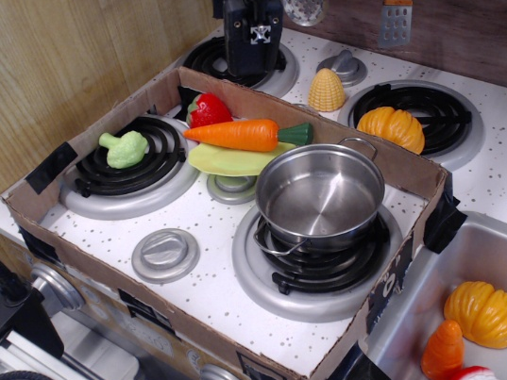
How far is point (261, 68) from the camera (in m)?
0.333
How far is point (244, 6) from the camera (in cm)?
29.2
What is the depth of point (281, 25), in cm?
30.0
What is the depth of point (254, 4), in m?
0.273
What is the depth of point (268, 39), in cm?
29.1
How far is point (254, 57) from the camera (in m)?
0.325
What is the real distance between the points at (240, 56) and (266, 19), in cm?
4.1
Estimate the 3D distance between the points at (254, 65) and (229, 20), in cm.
4.2
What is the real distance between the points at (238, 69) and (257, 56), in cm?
1.3
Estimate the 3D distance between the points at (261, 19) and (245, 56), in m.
0.042
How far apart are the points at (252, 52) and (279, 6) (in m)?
0.035
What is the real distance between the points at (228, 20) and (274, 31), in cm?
2.5
